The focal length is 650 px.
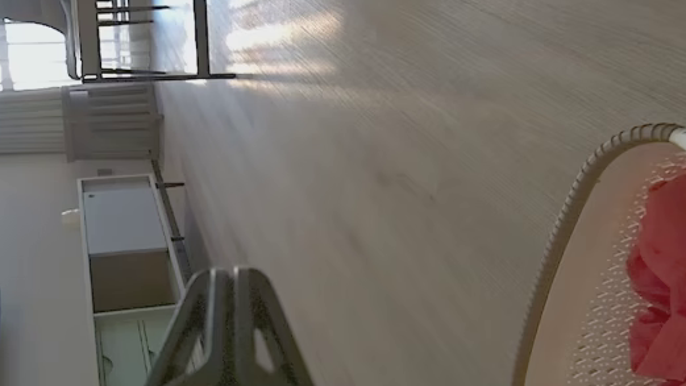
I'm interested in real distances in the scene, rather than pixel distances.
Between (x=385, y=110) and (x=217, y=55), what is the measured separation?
1190 millimetres

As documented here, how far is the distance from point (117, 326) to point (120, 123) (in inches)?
75.68

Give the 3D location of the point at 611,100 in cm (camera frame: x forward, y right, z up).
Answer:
(61.7, 23.1, 8.2)

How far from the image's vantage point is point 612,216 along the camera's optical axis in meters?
0.45

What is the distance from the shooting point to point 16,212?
10.864ft

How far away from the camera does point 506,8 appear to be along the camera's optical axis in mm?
736

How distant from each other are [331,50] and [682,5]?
730 millimetres

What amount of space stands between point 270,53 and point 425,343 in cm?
84.4

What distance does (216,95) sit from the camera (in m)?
2.13

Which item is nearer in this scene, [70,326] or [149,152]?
[70,326]

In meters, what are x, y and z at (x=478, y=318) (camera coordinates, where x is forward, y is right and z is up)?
(0.852, 0.163, -0.155)

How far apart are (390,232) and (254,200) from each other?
2.753 ft

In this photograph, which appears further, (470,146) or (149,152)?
(149,152)

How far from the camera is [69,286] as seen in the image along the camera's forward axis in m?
2.89

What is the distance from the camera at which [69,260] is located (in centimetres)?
305.1

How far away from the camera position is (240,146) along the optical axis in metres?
1.92

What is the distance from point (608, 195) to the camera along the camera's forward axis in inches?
17.42

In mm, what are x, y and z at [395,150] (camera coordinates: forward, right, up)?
(1008, 75, 64)

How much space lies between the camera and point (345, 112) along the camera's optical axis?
3.860ft

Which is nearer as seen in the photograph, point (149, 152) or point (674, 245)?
point (674, 245)

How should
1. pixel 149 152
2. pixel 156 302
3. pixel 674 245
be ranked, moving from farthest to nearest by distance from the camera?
pixel 149 152 → pixel 156 302 → pixel 674 245

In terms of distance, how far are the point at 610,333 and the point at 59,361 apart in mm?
2489

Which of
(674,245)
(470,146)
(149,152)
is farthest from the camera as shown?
(149,152)
